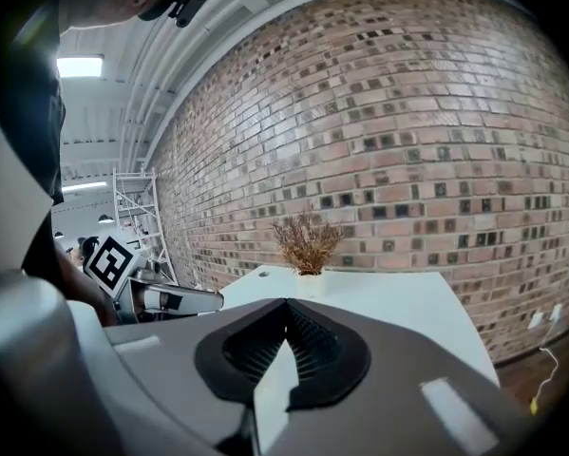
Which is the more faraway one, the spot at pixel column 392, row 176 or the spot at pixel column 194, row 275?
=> The spot at pixel column 194, row 275, I'd say.
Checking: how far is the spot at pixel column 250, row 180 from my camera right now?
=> 28 inches or so.
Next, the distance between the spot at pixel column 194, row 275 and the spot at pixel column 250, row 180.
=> The distance is about 51 inches.
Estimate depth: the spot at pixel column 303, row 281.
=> 16 inches.
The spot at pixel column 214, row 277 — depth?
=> Estimated at 44 inches.
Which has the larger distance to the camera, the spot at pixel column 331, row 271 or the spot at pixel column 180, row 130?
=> Farther: the spot at pixel column 180, row 130
